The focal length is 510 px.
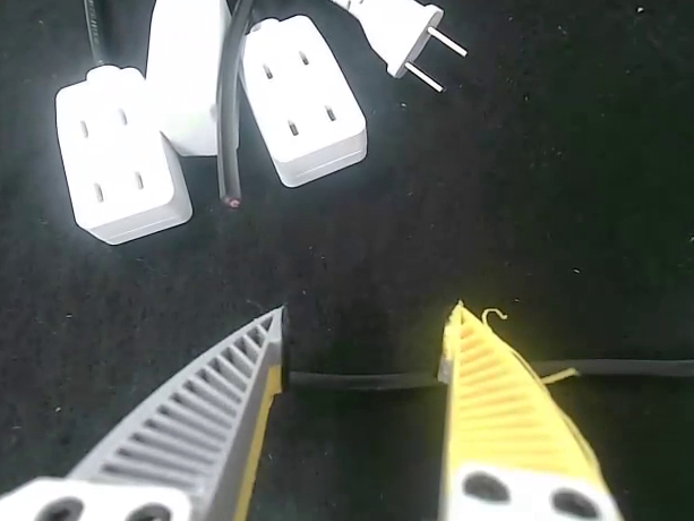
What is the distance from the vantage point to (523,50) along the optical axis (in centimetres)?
18.1

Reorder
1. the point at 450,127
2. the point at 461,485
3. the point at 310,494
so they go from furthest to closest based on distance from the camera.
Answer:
the point at 450,127 → the point at 310,494 → the point at 461,485

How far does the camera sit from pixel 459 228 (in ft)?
0.545

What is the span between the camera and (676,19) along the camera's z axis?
0.599ft

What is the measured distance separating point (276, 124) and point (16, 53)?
108mm

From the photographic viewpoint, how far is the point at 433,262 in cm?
16.4

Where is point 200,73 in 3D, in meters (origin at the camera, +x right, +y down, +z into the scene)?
(-0.042, -0.054, 0.147)

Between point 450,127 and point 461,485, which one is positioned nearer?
point 461,485

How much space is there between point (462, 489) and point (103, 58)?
17.6 cm

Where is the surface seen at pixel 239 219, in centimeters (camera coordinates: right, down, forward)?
(-3.5, -1.4, 16.8)

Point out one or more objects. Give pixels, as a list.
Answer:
- thin black cord (357, 381)

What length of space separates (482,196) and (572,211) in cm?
2.8

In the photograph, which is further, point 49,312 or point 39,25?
point 39,25

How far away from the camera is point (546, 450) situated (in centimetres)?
8.3

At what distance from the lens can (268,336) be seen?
114mm

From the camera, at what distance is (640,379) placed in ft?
0.508

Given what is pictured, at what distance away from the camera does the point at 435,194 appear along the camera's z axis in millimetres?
169

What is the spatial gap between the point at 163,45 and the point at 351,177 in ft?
0.226
